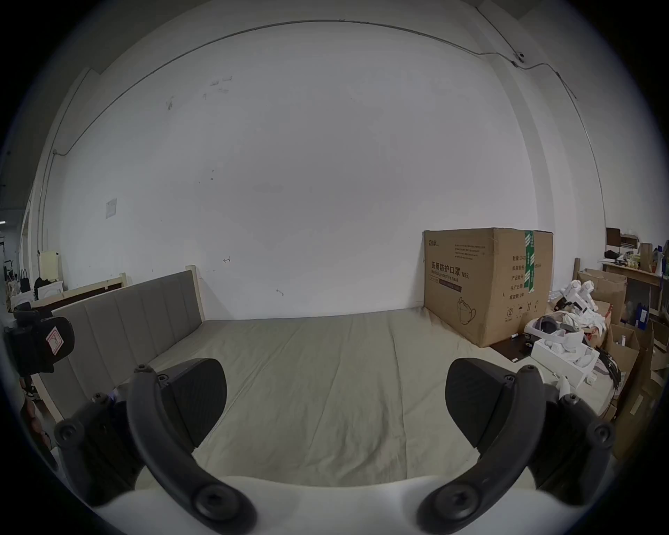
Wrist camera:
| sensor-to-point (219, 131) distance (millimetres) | 1006 |
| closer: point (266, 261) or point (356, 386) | point (356, 386) |
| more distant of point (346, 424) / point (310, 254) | point (310, 254) |
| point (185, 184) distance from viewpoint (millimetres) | 1043 |
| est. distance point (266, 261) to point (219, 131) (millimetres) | 993 |
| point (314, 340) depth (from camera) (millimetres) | 881 |
